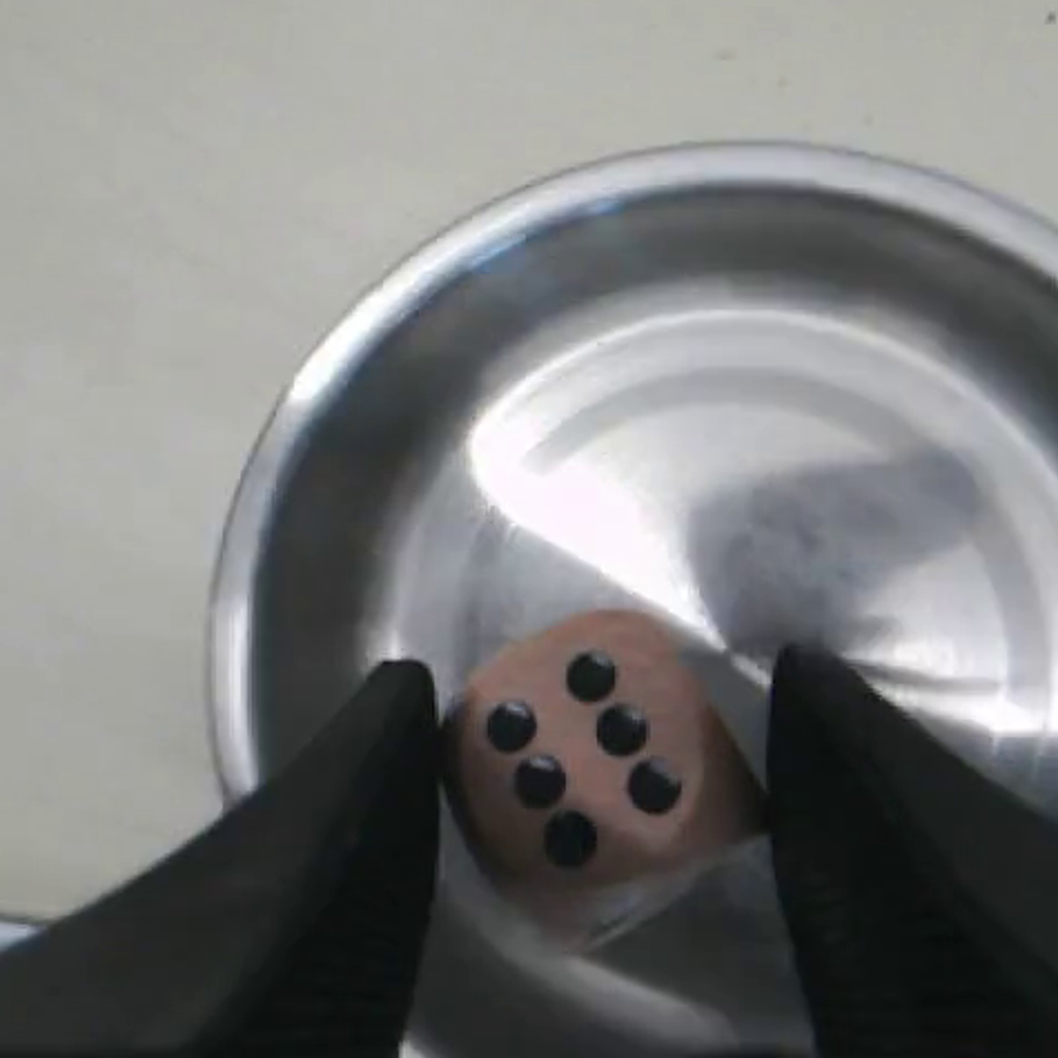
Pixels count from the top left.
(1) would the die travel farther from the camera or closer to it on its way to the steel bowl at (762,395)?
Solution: farther
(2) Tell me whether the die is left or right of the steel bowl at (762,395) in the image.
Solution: left
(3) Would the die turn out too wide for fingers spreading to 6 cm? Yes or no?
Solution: no
